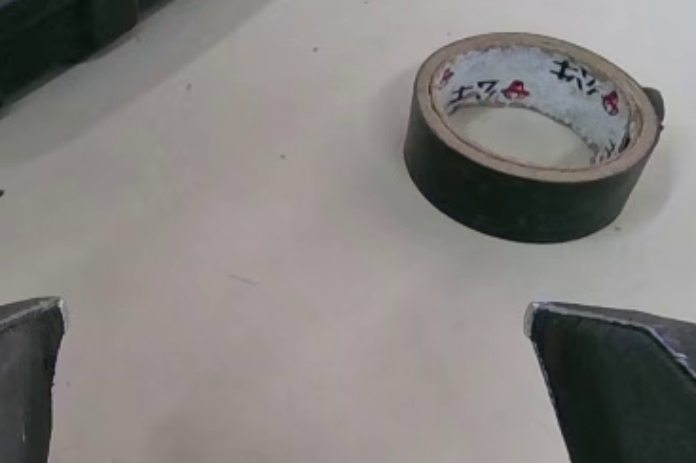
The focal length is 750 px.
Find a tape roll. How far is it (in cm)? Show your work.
Position in the image: (512, 200)
Endpoints: (416, 82), (631, 190)
Apparent span = sqrt((631 - 416)^2 + (190 - 82)^2) = 241 px
Actual span ≈ 5.1 cm
Depth = focal length * actual span / apparent span = 750 * 5.1 / 241 = 15.9 cm
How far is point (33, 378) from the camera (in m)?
0.088
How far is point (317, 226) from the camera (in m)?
0.165
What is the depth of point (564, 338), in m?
0.093
